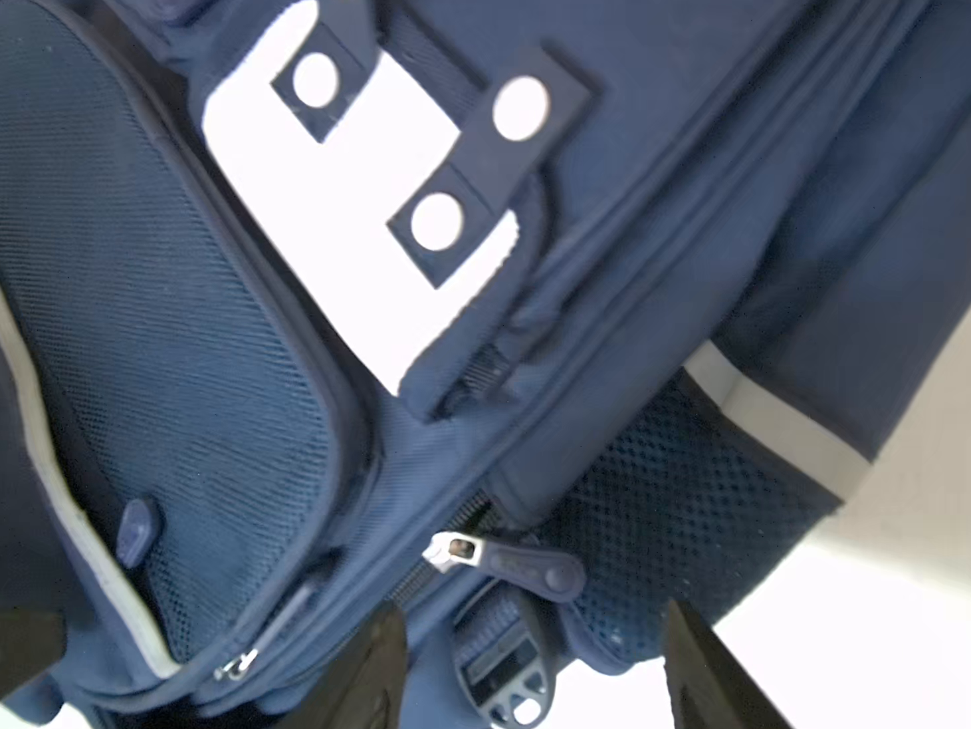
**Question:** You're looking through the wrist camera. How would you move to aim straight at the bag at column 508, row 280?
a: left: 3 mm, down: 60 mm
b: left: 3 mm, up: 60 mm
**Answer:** b

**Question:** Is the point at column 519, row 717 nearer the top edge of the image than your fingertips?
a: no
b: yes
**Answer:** a

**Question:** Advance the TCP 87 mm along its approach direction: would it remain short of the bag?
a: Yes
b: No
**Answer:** b

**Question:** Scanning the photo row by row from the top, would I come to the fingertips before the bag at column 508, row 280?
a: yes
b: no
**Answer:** b

